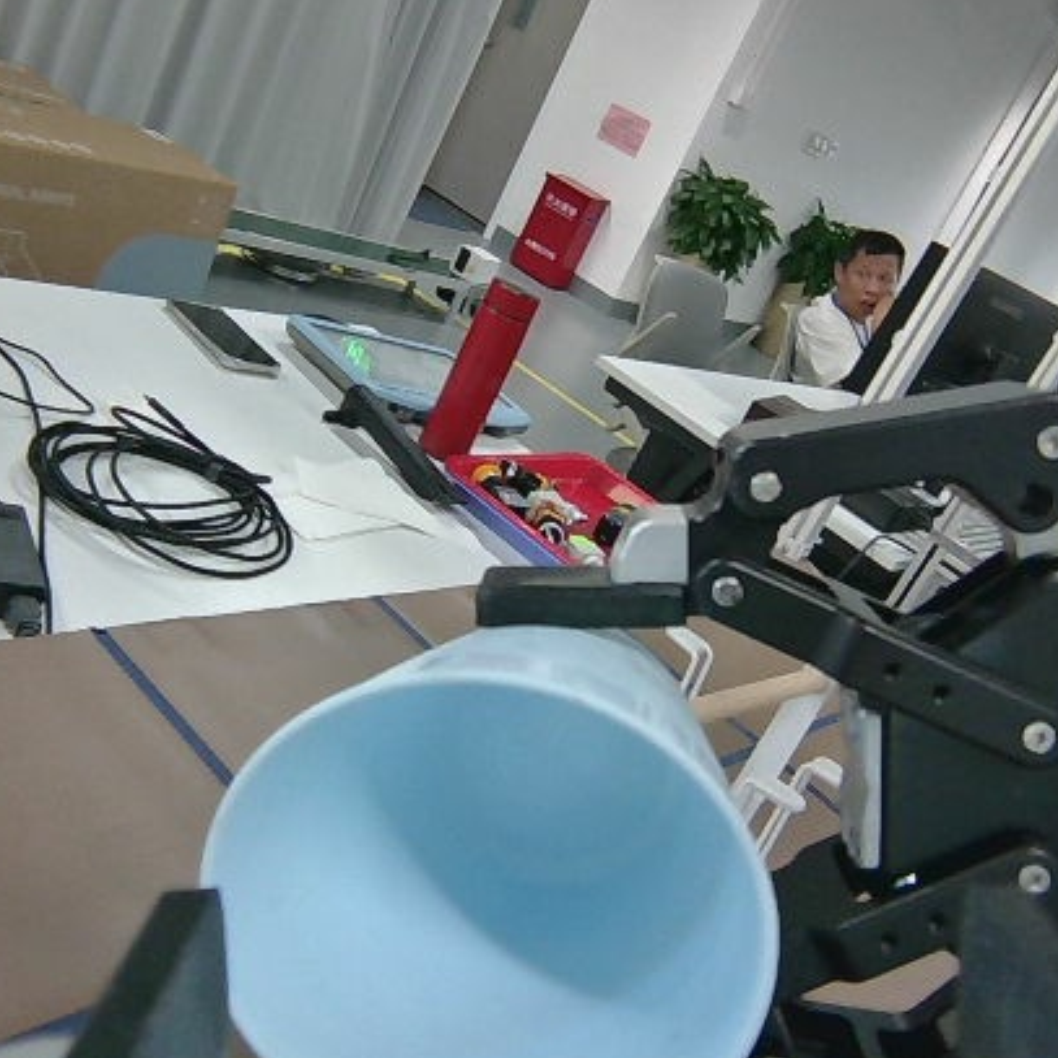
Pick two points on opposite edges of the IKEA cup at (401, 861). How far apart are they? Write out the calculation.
Physical size ≈ 9.5 cm
Endpoints: (204, 861), (760, 861)
Size in the image = 760 − 204 = 556 px
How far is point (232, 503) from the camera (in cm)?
105.6
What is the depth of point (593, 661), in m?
0.226
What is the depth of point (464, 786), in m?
0.256
